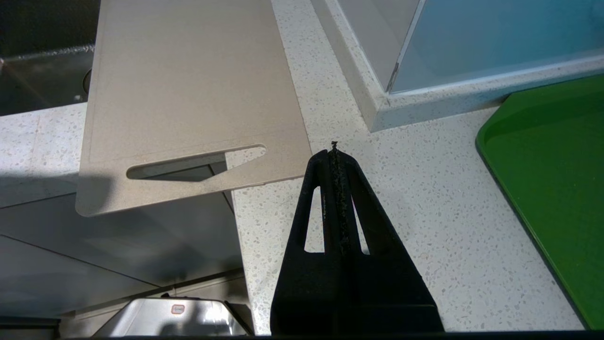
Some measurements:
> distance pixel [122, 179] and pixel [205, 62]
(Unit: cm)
Approx. 19.0 centimeters
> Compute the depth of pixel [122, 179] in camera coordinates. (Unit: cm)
Approx. 33.6 centimeters
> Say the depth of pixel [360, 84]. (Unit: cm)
Approx. 36.1 centimeters
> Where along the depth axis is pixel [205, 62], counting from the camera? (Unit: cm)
Approx. 41.7 centimeters
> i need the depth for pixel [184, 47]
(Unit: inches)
Approx. 16.9 inches
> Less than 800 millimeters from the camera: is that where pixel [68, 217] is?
Yes
